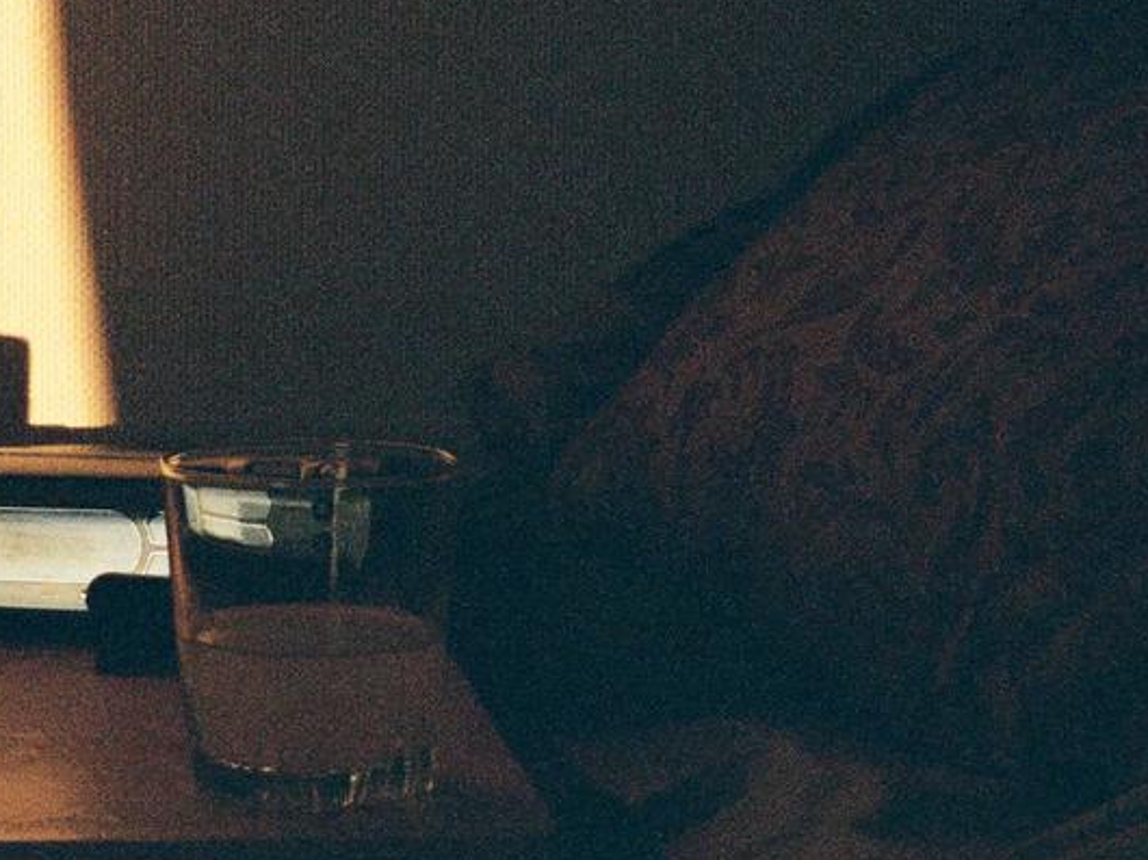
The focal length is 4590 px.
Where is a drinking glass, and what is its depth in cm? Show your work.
Position in the image: (310, 616)
Edges: (306, 442), (321, 806)
Apparent size = sqrt((321 - 306)^2 + (806 - 442)^2) = 364 px
Actual size: about 9.6 cm
Distance from the camera = focal length * actual size / apparent size = 4590 * 9.6 / 364 = 121.1 cm
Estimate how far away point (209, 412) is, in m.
1.602
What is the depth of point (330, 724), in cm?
120.4
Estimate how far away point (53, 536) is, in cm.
139.2
